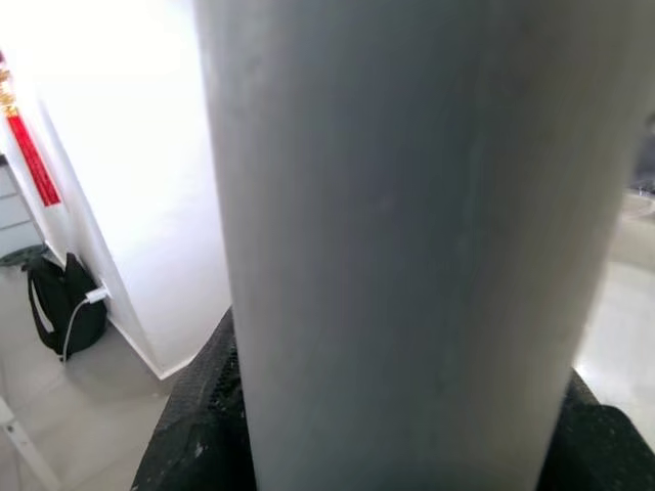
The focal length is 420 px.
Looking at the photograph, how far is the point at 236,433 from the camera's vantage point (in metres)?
0.062

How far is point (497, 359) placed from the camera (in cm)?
5.7

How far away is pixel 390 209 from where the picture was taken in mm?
49

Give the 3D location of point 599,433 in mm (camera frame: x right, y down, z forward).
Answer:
(40, 27, 63)

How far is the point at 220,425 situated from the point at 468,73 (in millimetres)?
54

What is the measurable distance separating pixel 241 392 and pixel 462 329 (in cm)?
3.4

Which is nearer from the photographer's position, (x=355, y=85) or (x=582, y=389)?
(x=355, y=85)

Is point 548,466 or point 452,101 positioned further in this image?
point 548,466

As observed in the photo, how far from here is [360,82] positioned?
4.4 centimetres

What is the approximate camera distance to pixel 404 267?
5.2 centimetres

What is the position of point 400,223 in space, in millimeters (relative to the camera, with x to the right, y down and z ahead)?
(9, -3, 50)

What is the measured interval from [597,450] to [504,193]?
42mm

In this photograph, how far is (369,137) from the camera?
0.046m

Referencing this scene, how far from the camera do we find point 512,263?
0.052m

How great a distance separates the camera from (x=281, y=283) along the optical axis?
0.057 meters

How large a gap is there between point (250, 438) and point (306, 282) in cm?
2.7

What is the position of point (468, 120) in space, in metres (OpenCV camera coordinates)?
(0.015, -0.013, 0.045)

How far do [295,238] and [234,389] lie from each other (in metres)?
0.026

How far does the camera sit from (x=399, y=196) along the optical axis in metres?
0.049

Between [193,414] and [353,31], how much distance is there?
53 mm
